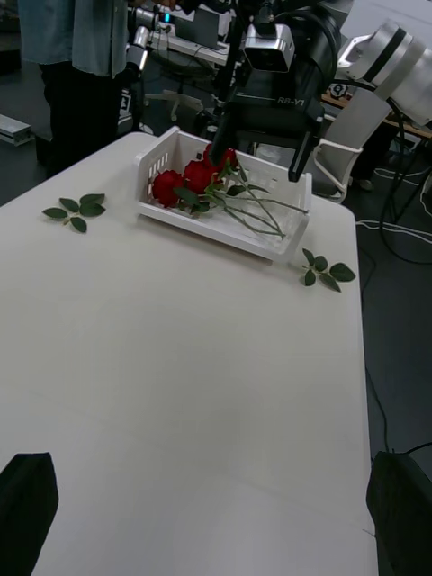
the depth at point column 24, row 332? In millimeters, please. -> Depth: 486 millimeters.
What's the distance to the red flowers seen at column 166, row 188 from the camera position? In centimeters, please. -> Depth: 75.3 centimeters.
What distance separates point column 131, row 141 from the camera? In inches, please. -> I'd estimate 40.8 inches.
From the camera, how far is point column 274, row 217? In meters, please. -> It's roughly 0.886 meters from the lens.
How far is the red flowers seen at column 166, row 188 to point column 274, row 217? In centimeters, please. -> Straight line: 28.8 centimeters.
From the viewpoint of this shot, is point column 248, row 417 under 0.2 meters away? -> No.
